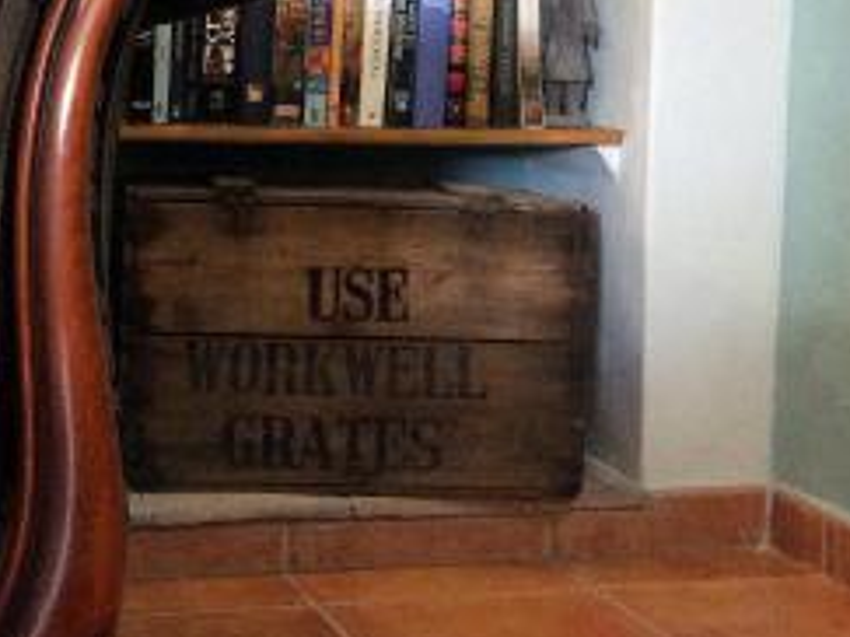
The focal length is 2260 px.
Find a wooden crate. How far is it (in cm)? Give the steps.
Pixel: (355, 341)
Edges: (120, 337), (592, 344)
Span in pixels = sqrt((592 - 120)**2 + (344 - 337)**2) = 472 px
Real span ~ 53.8 cm
Distance = focal length * real span / span in pixels = 2260 * 53.8 / 472 = 257.6 cm
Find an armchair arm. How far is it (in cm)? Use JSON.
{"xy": [15, 169], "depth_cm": 172.7}
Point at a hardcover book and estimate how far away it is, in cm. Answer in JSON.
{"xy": [435, 33], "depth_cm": 272.4}
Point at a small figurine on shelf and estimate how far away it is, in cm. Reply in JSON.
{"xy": [568, 33], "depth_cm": 274.3}
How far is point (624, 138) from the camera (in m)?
2.69
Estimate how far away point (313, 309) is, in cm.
257.2
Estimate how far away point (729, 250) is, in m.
2.66
